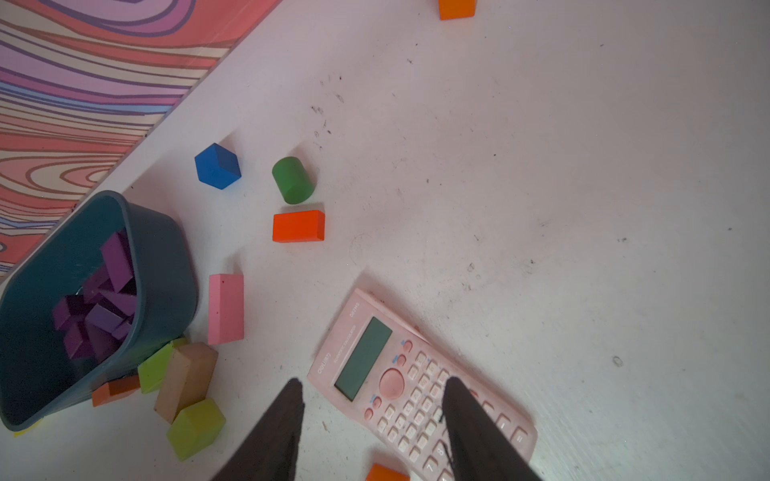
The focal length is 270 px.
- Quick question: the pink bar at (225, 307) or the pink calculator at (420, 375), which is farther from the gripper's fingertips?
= pink bar
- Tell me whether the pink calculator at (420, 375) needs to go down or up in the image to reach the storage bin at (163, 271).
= up
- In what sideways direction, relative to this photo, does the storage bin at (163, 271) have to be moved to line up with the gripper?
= right
